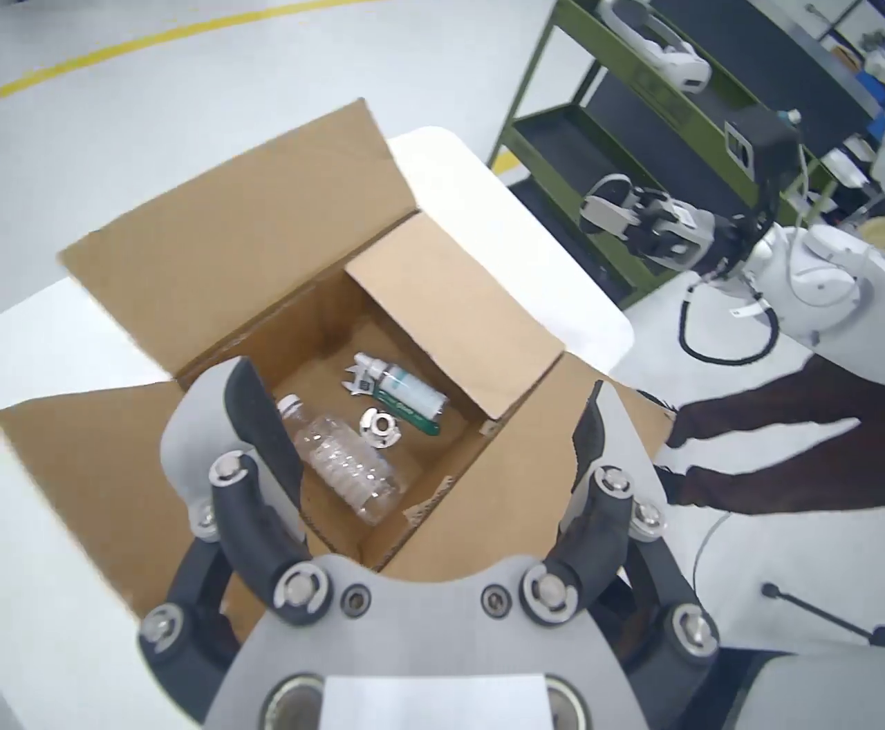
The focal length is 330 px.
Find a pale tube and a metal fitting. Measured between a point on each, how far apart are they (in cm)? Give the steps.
Pale tube: at (408, 389), depth ≈ 44.3 cm
Metal fitting: at (379, 426), depth ≈ 44.4 cm
Gap in the image plane ≈ 6.3 cm
Depth gap = 44.4 - 44.3 = 0.1 cm
Total distance = sqrt(gap in the image plane^2 + depth gap^2) = sqrt(6.3^2 + 0.1^2) = 6.3 cm
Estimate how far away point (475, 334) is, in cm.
34.5
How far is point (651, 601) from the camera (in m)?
0.068
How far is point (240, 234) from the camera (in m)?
0.282
